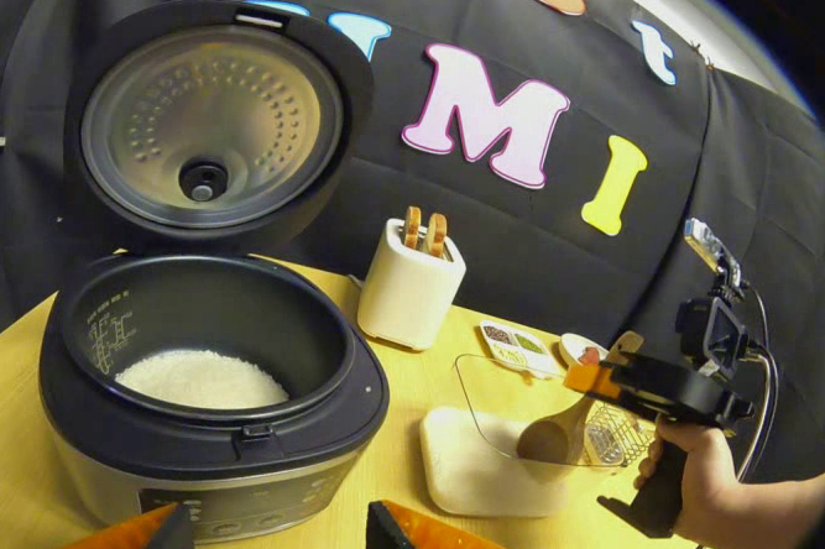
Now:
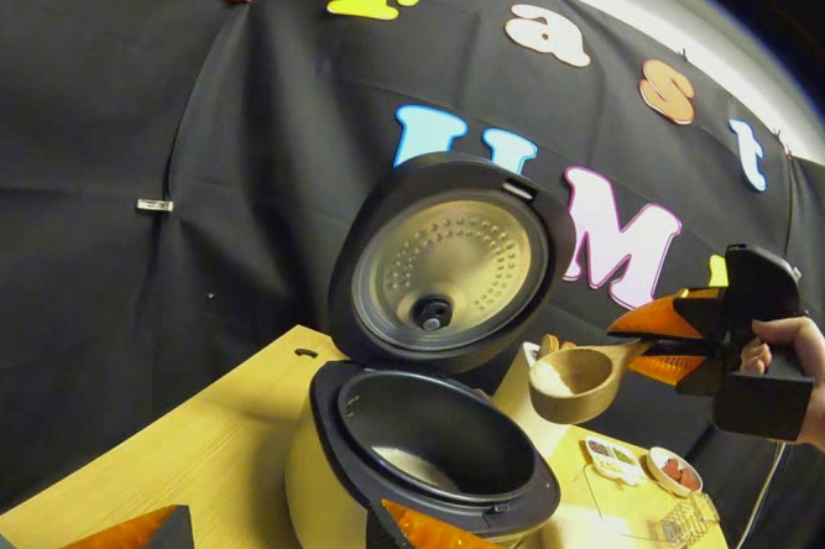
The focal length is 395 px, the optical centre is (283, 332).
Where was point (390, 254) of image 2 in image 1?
[122, 116]
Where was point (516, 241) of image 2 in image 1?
[289, 83]
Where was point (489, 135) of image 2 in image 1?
[333, 17]
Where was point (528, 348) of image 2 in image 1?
[392, 224]
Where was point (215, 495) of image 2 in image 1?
[14, 425]
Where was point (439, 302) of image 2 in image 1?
[206, 165]
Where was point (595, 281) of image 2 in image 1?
[471, 154]
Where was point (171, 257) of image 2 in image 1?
[9, 191]
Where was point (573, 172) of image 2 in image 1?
[436, 49]
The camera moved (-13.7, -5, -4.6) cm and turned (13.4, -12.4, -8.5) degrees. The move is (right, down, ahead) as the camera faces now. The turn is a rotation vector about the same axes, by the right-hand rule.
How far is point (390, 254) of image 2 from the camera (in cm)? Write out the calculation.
Same point in image 1: (122, 116)
Lens distortion: too large to triangulate
Estimated depth: about 34.8 cm
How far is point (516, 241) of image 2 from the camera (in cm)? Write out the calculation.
Same point in image 1: (289, 83)
Lens distortion: too large to triangulate
Estimated depth: about 32.7 cm
